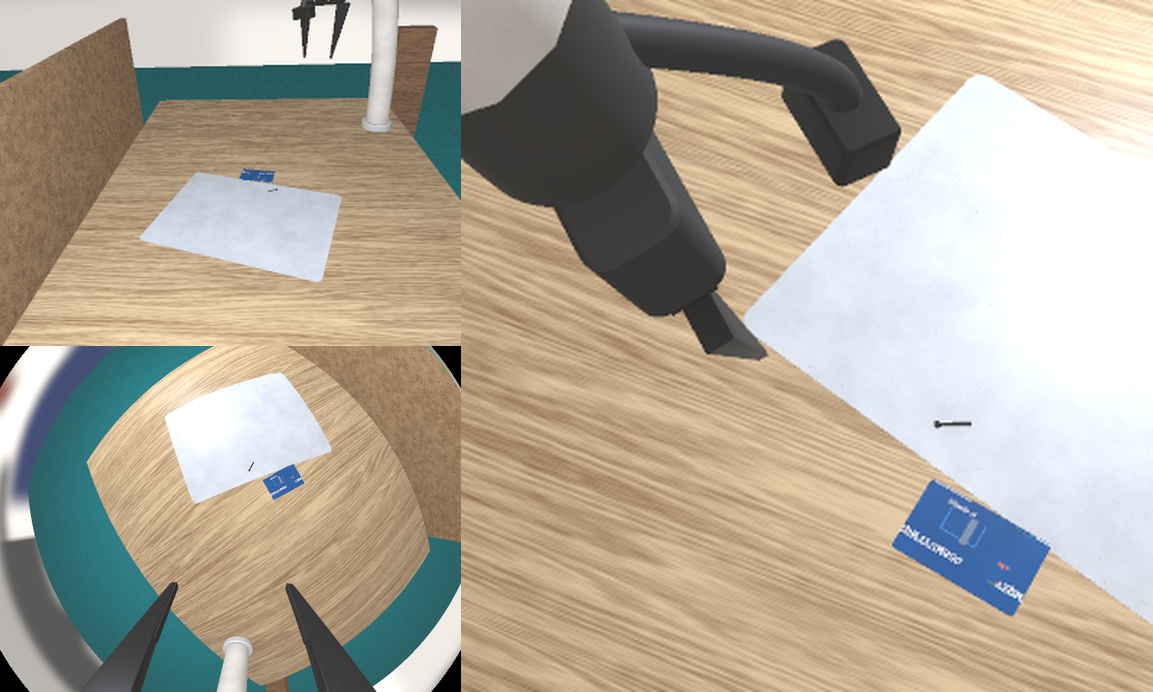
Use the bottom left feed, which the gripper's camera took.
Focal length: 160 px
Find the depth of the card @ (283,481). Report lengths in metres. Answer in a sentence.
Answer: Measured from the camera, the card @ (283,481) is 0.360 m away.
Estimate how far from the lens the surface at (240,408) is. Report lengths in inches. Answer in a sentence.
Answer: The distance from the camera to the surface at (240,408) is 14.3 in.
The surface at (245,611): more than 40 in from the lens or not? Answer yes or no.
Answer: No
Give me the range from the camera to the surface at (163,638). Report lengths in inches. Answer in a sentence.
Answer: Seen from the camera, the surface at (163,638) lies at a depth of 58.8 in.
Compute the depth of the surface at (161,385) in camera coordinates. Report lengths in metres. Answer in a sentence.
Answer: The z-distance from the camera to the surface at (161,385) is 0.392 m.
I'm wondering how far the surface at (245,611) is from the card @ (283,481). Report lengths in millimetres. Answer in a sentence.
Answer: Measured in 3D, the distance from the card @ (283,481) to the surface at (245,611) is 339 mm.
